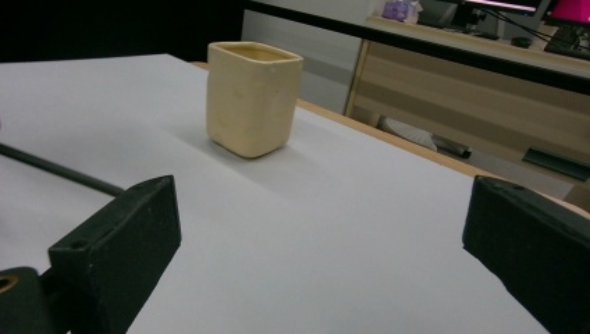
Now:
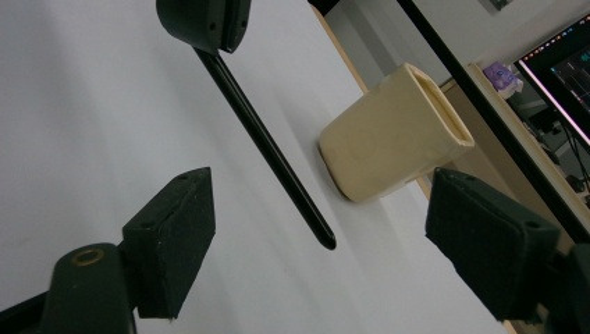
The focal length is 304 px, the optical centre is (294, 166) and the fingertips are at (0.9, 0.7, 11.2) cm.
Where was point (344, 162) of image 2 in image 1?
[227, 134]
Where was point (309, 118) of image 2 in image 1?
[198, 127]
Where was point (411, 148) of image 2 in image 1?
[245, 89]
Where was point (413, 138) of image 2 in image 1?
[241, 82]
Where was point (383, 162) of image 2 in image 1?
[242, 113]
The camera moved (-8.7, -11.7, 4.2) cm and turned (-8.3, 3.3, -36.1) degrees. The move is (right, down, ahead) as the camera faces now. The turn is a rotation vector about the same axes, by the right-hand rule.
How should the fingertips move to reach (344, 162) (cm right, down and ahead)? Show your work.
Match in image 1: (227, 134)
Lens distortion: small
Without the rotation = (227, 134) rotated by (8.3, -3.3, 36.1) degrees = (254, 50)
Disparity in y = 50 - 162 = -112 px
Pixels from centre = 50 - 166 = -116 px
Depth = (focal length × move down - pixels from centre × move ahead) / disparity = (304 × (-11.7) - (-116) × 4.2) / (-112) = (-3556.8 - (-487.2)) / (-112) = -3069.6 / (-112) = 27.4 cm
Right of the camera = (x - centre x) × depth / focal length = (344 - 294) × 27.4 / 304 = 4.5 cm
Down from the camera = (y - centre y) × depth / focal length = (162 - 166) × 27.4 / 304 = -0.4 cm
From the fingertips = (right, down, depth) - fingertips = (4.5, -0.4, 27.4) - (0.9, 0.7, 11.2) = (3.6, -1.1, 16.2) cm
Would closing now pinch that exact spot? no
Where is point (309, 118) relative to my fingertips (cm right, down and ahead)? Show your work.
Match in image 1: (198, 127)
Lens distortion: small
Without the rotation = (198, 127) rotated by (8.3, -3.3, 36.1) degrees = (233, 24)
Disparity in y = 24 - 118 = -94 px
Pixels from centre = 24 - 166 = -142 px
Depth = (focal length × move down - pixels from centre × move ahead) / disparity = (304 × (-11.7) - (-142) × 4.2) / (-94) = (-3556.8 - (-596.4)) / (-94) = -2960.4 / (-94) = 31.5 cm
Right of the camera = (x - centre x) × depth / focal length = (309 - 294) × 31.5 / 304 = 1.6 cm
Down from the camera = (y - centre y) × depth / focal length = (118 - 166) × 31.5 / 304 = -5.0 cm
From the fingertips = (right, down, depth) - fingertips = (1.6, -5.0, 31.5) - (0.9, 0.7, 11.2) = (0.7, -5.7, 20.3) cm
Would closing now pinch that exact spot? no
